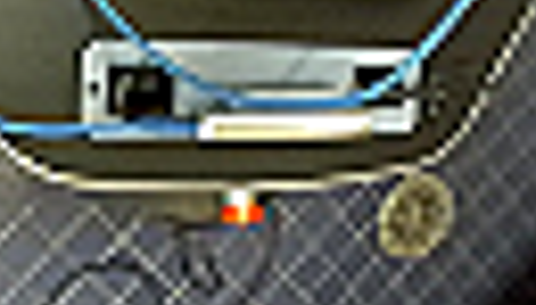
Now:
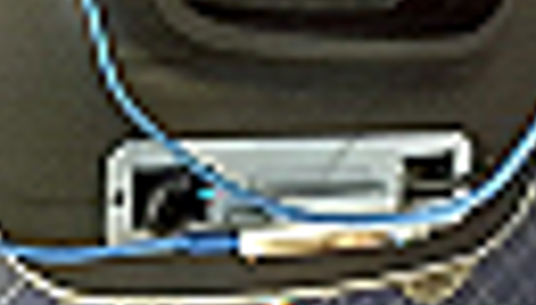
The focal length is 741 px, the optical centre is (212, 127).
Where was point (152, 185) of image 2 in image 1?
[121, 73]
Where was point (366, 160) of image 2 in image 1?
[322, 68]
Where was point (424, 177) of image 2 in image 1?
[375, 86]
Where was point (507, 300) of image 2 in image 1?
[483, 259]
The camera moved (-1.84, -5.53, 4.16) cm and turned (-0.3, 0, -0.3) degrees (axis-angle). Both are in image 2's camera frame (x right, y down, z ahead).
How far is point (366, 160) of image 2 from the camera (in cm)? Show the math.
Same point in image 1: (322, 68)
Lens distortion: small
Corrected for the turn = (322, 68) rotated by (0.3, 0, 0.3) degrees = (322, 65)
Disparity in y = 65 - 160 = -95 px
Pixels from centre = 65 - 127 = -62 px
Depth = (focal length * move down - pixels from centre * move ahead) / disparity = (741 * (-5.53) - (-62) * 4.16) / (-95) = (-4097.73 - (-257.92)) / (-95) = -3839.81 / (-95) = 40.4 cm
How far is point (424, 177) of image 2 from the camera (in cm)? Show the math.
Same point in image 1: (375, 86)
Lens distortion: small
Corrected for the turn = (375, 86) rotated by (0.3, 0, 0.3) degrees = (375, 83)
Disparity in y = 83 - 177 = -94 px
Pixels from centre = 83 - 127 = -44 px
Depth = (focal length * move down - pixels from centre * move ahead) / disparity = (741 * (-5.53) - (-44) * 4.16) / (-94) = (-4097.73 - (-183.04)) / (-94) = -3914.69 / (-94) = 41.6 cm
